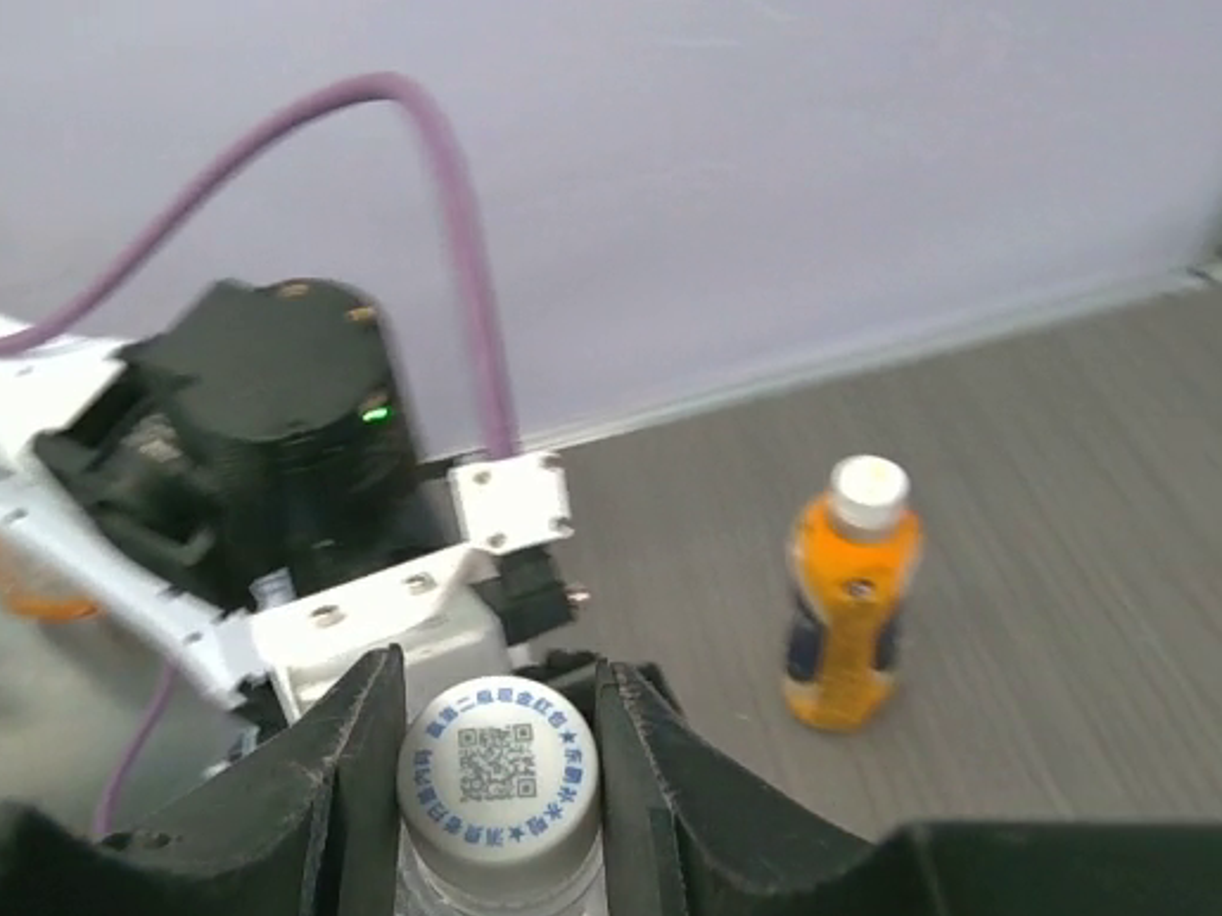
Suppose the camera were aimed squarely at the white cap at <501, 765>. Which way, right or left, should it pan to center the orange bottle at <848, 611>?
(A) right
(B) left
(A) right
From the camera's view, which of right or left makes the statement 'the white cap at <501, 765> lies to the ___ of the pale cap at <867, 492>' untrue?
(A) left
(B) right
(B) right
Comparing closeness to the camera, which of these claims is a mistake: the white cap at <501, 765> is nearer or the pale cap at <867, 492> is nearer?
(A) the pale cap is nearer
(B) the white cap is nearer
(A) the pale cap is nearer
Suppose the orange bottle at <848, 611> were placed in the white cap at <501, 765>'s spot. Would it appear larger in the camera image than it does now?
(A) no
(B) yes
(B) yes
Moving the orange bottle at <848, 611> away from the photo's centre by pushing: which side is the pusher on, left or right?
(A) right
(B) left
(B) left
